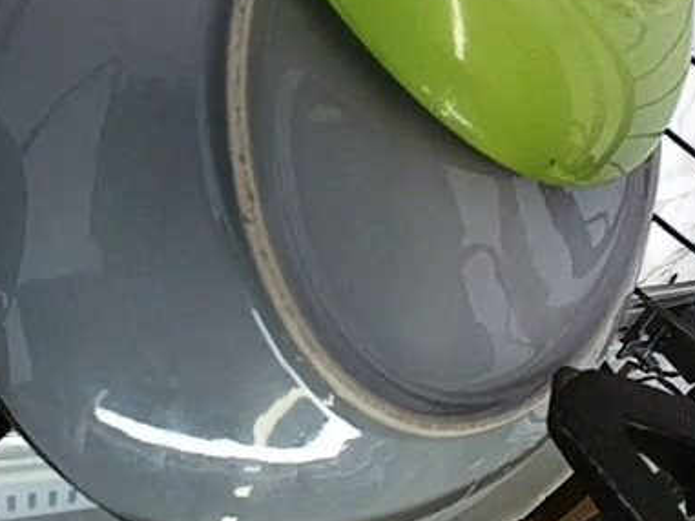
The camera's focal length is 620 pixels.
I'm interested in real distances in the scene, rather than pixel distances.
The distance from pixel 453,70 to pixel 24,421 is 8.4 cm.
The photo places pixel 453,70 at a depth of 8.8 cm.
The distance between the lens and pixel 26,121 is 7.3 cm.
Between pixel 655,416 and pixel 24,421, the one lying at greater depth is pixel 655,416.
The depth of pixel 230,357 is 8.9 cm.
The estimated distance from pixel 655,416 to pixel 26,121 is 11.8 cm.
By my estimate, pixel 458,350 is 11.4 cm from the camera.
